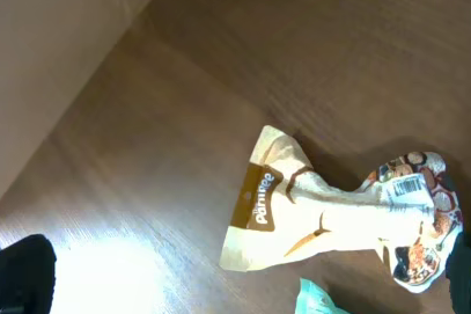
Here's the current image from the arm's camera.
Question: What lateral direction should the gripper take to retreat from the teal packet at (317, 313)?
1) left 2) right
Answer: 1) left

Question: Which vertical direction in the image takes the gripper toward the teal packet at (317, 313), down or up?
1) up 2) down
Answer: 2) down

Question: Is the end effector's horizontal position to the left of the tan snack bag at (300, 219)?
1) Yes 2) No
Answer: 1) Yes

Question: Can you tell me whether moving the gripper 11 centimeters forward would bring its fingertips beyond the teal packet at (317, 313)?
1) Yes 2) No
Answer: 2) No

Question: is the teal packet at (317, 313) down or up from the tan snack bag at (300, 219) in the photo? select one
1) up 2) down
Answer: 2) down

